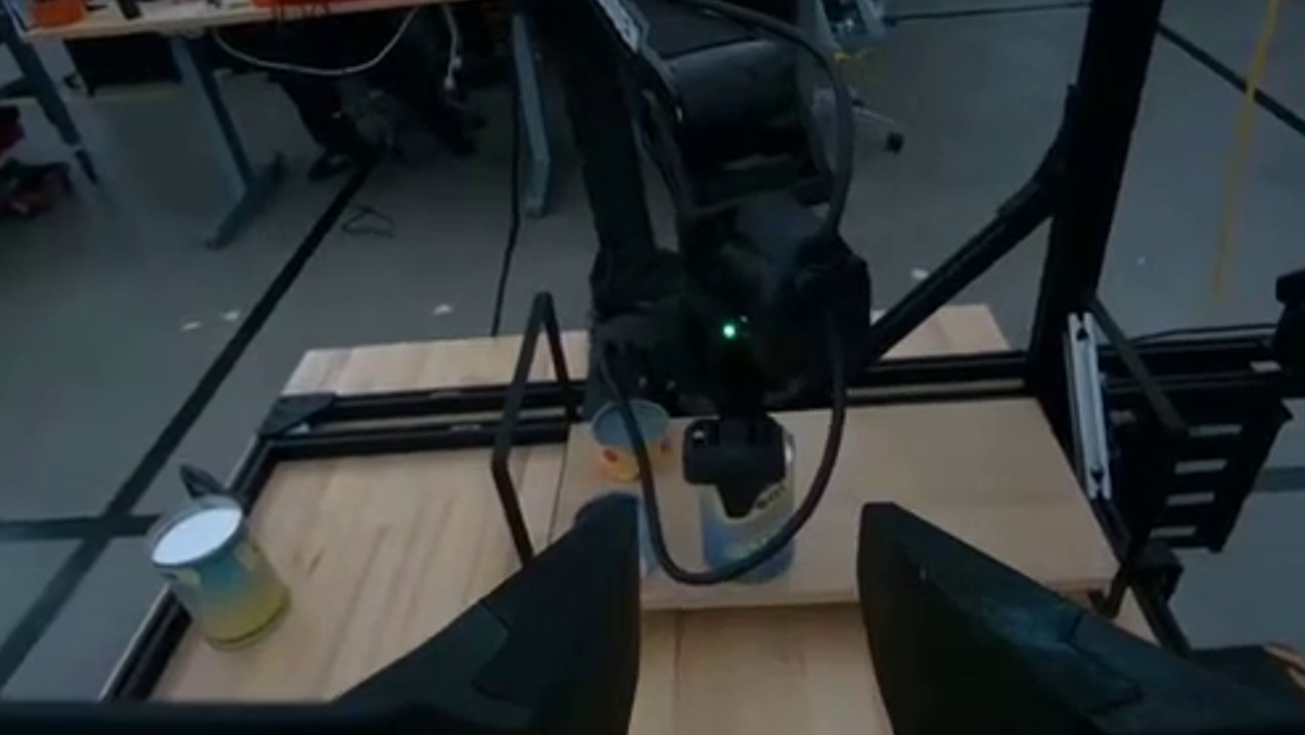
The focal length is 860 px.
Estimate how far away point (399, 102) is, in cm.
336.9
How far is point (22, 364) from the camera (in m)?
2.64
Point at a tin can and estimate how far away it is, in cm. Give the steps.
Pixel: (208, 555)
Endpoints: (182, 511), (259, 637)
Size in the image = √((259 - 182)² + (637 - 511)²) = 148 px
True size ≈ 11.2 cm
Distance from the camera = focal length × true size / size in the image = 860 × 11.2 / 148 = 65.1 cm
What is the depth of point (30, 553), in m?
1.99
